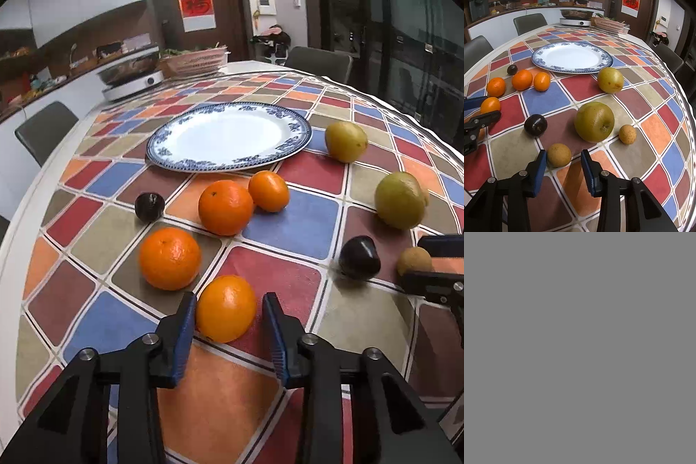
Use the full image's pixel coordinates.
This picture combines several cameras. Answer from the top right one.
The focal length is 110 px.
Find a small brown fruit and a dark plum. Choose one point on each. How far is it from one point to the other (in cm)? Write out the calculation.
Small brown fruit: pixel (559, 154), depth ≈ 11.1 cm
Dark plum: pixel (536, 125), depth ≈ 12.8 cm
Difference in the image plane ≈ 4.1 cm
Depth difference = 12.8 − 11.1 = 1.7 cm
Distance = √(difference in the image plane² + depth difference²) = √(4.1² + 1.7²) = 4.4 cm
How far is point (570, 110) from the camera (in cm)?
16.7
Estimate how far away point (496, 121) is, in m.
0.157
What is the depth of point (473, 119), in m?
0.107
